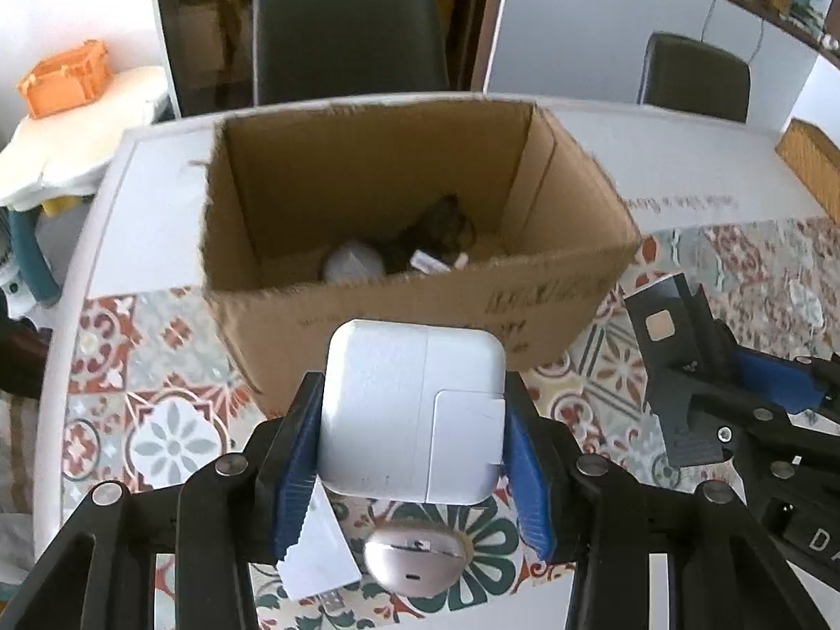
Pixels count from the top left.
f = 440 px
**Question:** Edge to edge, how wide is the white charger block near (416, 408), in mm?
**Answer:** roughly 43 millimetres

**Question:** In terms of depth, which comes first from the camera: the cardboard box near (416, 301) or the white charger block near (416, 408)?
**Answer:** the white charger block

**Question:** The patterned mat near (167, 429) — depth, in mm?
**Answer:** roughly 272 millimetres

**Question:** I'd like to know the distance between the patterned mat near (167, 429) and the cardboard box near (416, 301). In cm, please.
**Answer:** roughly 22.1 centimetres

